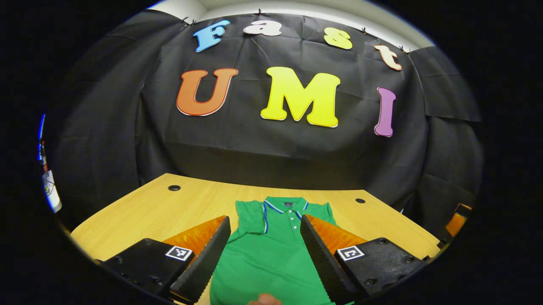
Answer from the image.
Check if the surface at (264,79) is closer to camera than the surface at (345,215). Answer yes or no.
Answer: no
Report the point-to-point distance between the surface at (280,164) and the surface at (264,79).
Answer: 14.9 inches
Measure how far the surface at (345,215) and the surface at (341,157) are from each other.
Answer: 10.6 inches
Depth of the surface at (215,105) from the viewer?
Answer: 18.3 inches
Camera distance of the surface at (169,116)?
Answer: 18.3 inches
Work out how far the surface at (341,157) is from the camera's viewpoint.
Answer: 20.5 inches
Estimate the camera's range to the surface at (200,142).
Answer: 19.4 inches
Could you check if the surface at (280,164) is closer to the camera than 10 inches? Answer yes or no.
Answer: no
